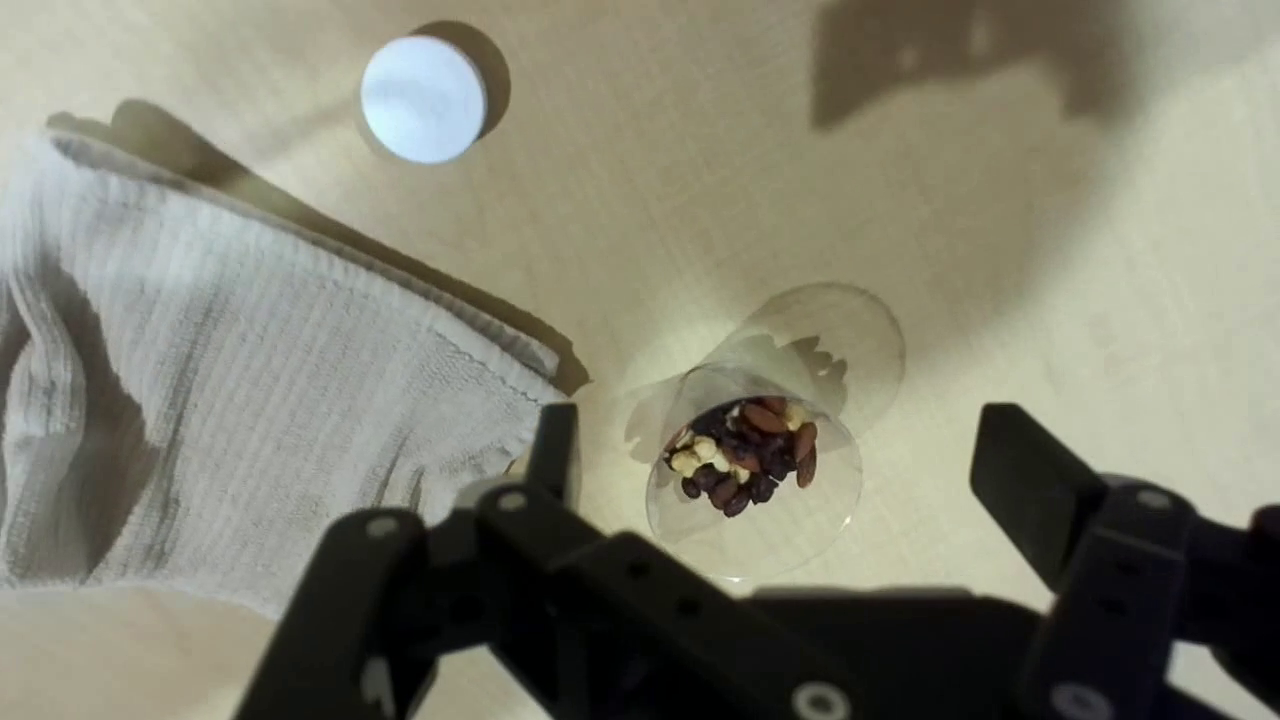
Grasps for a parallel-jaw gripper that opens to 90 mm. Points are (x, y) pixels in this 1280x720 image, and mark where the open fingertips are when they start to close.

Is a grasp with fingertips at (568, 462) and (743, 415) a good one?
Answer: No

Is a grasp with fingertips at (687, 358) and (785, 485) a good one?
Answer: Yes

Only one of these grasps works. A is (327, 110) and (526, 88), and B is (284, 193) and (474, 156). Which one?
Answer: A

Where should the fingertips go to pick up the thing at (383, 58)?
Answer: [[380, 12], [471, 178]]

